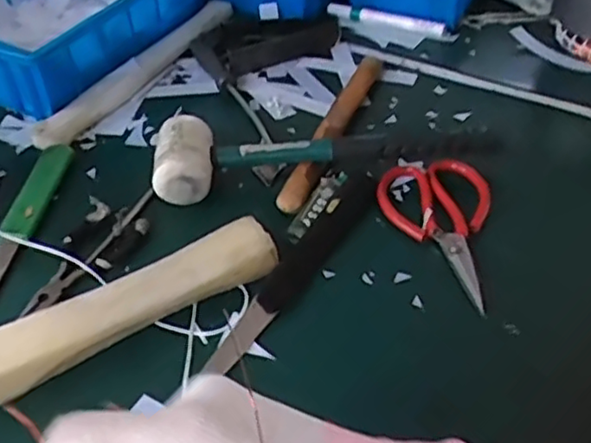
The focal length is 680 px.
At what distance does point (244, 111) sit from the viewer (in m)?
0.649

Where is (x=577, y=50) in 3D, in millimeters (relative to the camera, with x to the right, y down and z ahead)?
(280, -170, 676)

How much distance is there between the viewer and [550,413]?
1346 mm

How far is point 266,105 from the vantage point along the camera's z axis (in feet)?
2.166

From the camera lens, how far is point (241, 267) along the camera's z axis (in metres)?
0.469

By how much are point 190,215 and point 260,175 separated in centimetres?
7.2

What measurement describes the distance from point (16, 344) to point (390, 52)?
48.0 cm

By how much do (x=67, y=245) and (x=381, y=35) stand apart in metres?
0.403

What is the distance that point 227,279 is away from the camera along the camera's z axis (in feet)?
1.541

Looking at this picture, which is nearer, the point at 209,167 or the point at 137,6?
the point at 209,167

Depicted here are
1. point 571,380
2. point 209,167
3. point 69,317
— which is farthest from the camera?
point 571,380

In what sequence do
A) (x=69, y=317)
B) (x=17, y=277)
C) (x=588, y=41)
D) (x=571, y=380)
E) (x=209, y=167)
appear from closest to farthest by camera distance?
(x=69, y=317) → (x=17, y=277) → (x=209, y=167) → (x=588, y=41) → (x=571, y=380)

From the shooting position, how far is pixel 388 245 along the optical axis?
51.6 centimetres

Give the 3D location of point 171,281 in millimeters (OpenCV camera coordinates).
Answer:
(-84, 41, 457)

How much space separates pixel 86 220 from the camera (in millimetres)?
539

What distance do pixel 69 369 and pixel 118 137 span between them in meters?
0.256

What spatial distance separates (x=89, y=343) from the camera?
0.437 m

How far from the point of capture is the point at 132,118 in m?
0.664

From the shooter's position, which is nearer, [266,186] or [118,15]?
[266,186]

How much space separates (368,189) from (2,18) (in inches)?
17.36

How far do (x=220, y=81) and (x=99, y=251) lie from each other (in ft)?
0.799

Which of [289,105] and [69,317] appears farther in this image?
[289,105]

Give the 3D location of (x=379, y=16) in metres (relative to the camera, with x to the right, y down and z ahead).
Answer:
(0.091, -0.222, 0.737)
